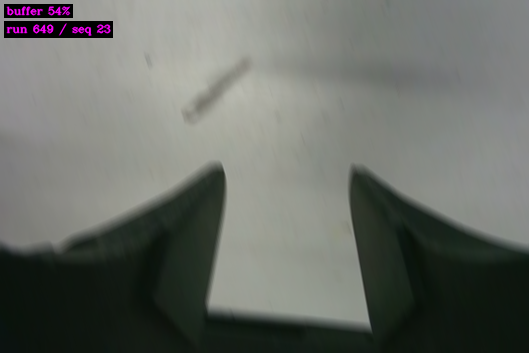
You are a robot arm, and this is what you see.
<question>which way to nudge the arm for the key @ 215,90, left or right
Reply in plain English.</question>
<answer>The key @ 215,90? left.</answer>
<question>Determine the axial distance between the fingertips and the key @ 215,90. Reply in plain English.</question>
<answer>3.8in forward.</answer>
